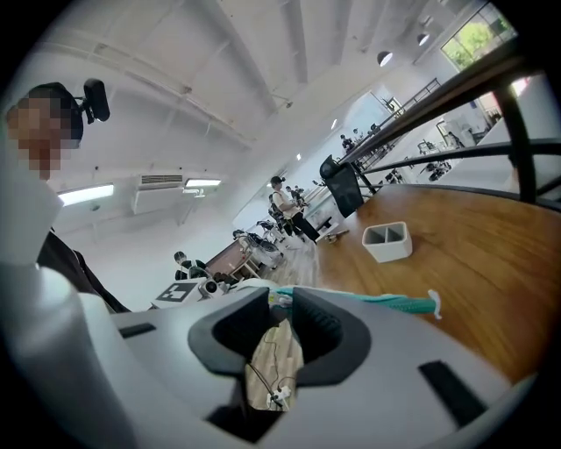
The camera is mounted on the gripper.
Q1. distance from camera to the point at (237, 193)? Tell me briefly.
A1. Roughly 15.0 ft.

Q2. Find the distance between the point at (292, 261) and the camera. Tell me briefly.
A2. It's 10.2 ft away.

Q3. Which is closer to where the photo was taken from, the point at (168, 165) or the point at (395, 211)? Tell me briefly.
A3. Should be the point at (395, 211).

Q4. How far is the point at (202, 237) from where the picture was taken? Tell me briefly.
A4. Depth: 11.9 ft.

